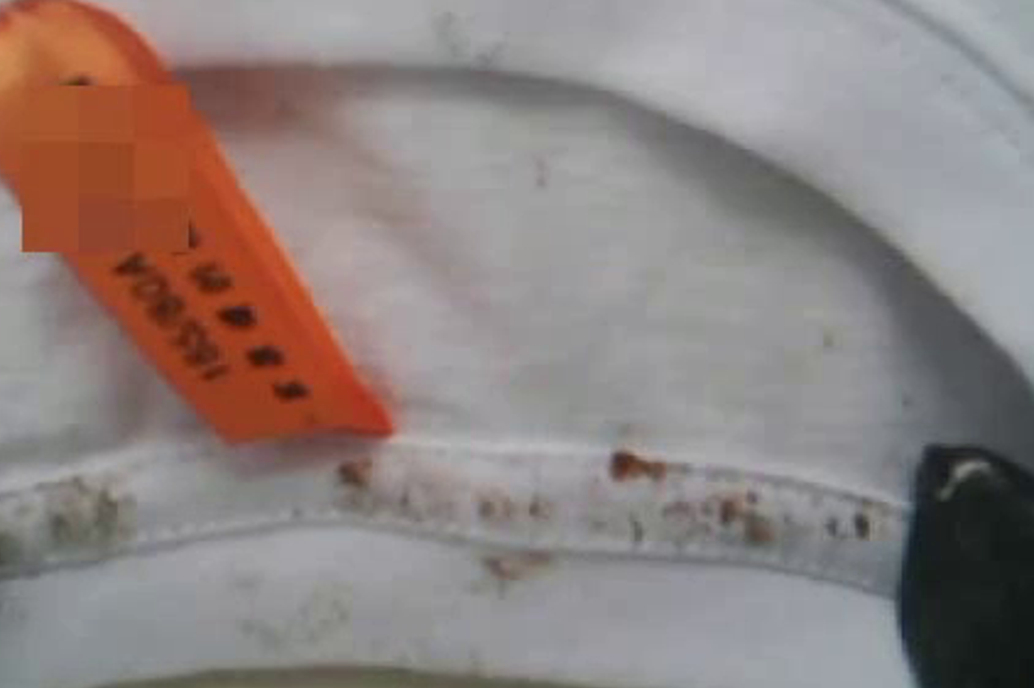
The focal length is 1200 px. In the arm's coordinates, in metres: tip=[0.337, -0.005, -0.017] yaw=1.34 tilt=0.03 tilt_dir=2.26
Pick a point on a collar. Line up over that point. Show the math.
Collar: at (456, 512)
Spot straight below the gripper: (442, 511)
Gap right in the picture ≈ 0.002 m
Gap up in the picture ≈ 0.000 m
Picture right, in the arm's axes = (cos(yaw), sin(yaw)) = (cos(1.34), sin(1.34)) = (0.229, 0.973)
Picture up, in the arm's axes = (-sin(yaw), cos(yaw)) = (-0.973, 0.229)
Move = gap right × picture right + gap up × picture up = 0.002 × (0.229, 0.973) + 0.000 × (-0.973, 0.229) = (0.000, 0.002) m
Target = tip + move = (0.337, -0.005) + (0.000, 0.002) = (0.337, -0.003) m
Length of the move = √(0.000² + 0.002²) = 0.002 m
Lined up already (within 0.02 m)? 0.002 < 0.02, so yes
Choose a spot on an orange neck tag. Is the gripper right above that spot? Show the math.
Orange neck tag: at (172, 231)
Spot straight below the gripper: (442, 511)
Gap right in the picture ≈ -0.024 m
Gap up in the picture ≈ 0.035 m
Picture right, in the arm's axes = (cos(yaw), sin(yaw)) = (cos(1.34), sin(1.34)) = (0.229, 0.973)
Picture up, in the arm's axes = (-sin(yaw), cos(yaw)) = (-0.973, 0.229)
Move = gap right × picture right + gap up × picture up = -0.024 × (0.229, 0.973) + 0.035 × (-0.973, 0.229) = (-0.040, -0.015) m
Target = tip + move = (0.337, -0.005) + (-0.040, -0.015) = (0.297, -0.020) m
Length of the move = √((-0.040)² + (-0.015)²) = 0.043 m
Lined up (within 0.02 m)? 0.043 ≥ 0.02, so no
